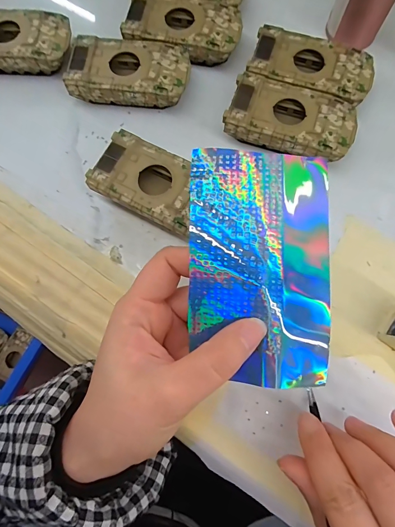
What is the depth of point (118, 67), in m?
0.250
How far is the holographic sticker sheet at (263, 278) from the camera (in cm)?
16.6
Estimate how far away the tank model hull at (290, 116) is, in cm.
24.9
